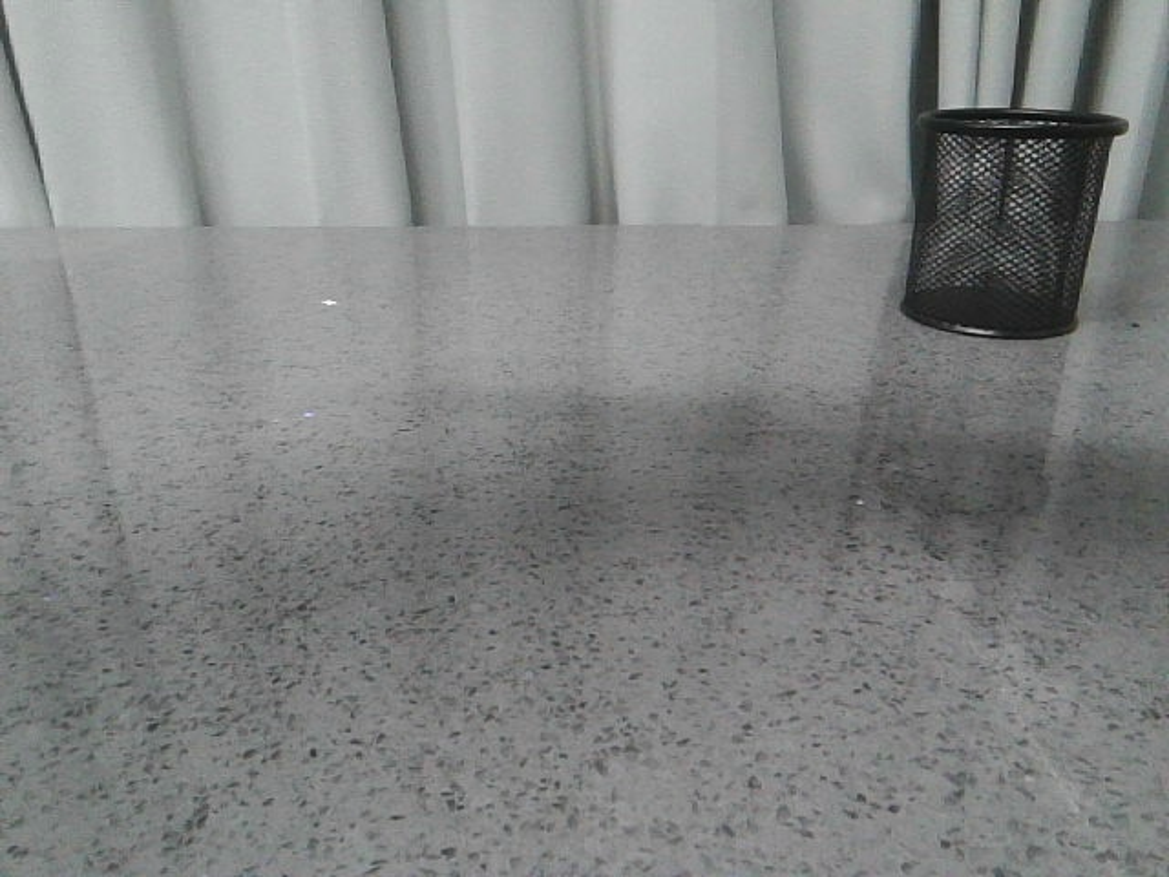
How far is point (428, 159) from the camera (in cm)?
70.3
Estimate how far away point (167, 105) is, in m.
0.646
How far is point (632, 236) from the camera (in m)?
0.684
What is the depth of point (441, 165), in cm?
70.0
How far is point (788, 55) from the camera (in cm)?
68.5
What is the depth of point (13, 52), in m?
0.634
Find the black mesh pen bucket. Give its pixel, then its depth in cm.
(1007, 256), 40.9 cm
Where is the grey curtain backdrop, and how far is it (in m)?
(313, 112), 0.640 m
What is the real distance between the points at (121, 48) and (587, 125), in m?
0.333
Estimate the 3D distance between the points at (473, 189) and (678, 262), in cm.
16.3
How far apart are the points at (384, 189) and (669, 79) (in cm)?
22.1
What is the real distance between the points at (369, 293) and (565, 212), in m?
0.161
